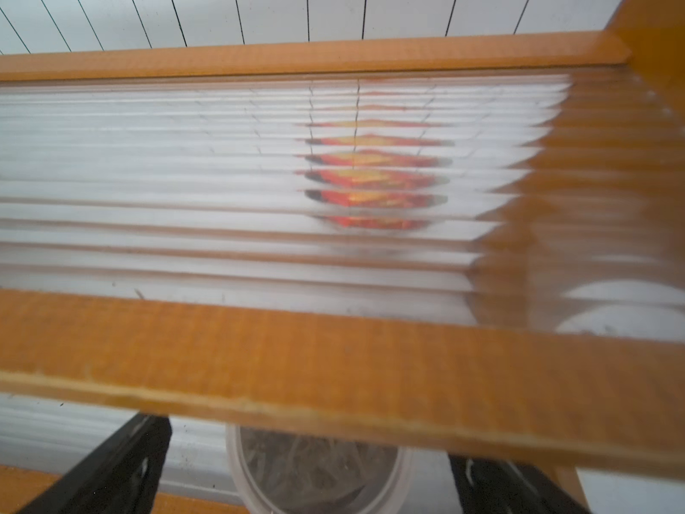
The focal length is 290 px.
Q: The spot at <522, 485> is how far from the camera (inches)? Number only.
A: 2.7
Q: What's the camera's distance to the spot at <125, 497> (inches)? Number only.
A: 2.8
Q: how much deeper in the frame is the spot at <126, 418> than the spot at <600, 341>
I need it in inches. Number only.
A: 4.0
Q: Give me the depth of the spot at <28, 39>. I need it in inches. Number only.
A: 14.0
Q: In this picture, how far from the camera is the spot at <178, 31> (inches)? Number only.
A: 12.6
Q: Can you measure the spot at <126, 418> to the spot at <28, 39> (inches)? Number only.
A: 20.6
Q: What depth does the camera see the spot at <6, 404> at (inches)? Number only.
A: 6.9
